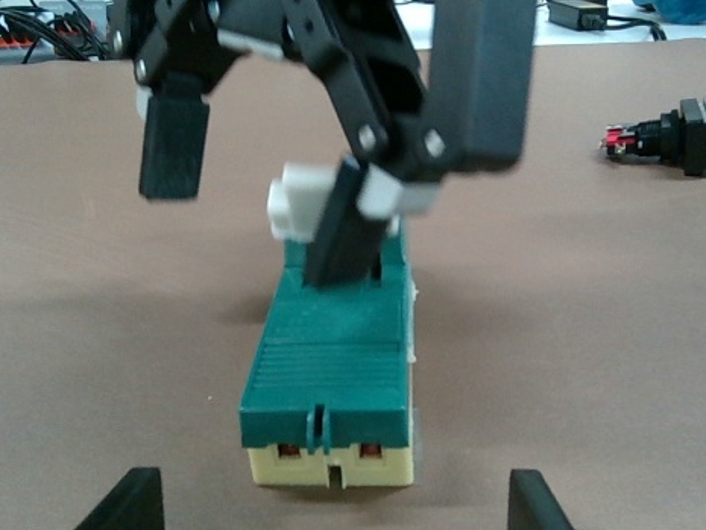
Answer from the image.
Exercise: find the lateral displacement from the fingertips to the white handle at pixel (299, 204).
0.012 meters left.
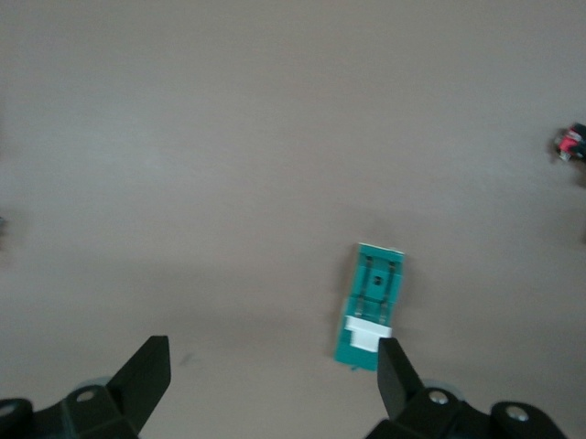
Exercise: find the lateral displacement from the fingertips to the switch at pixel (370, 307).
0.080 meters right.
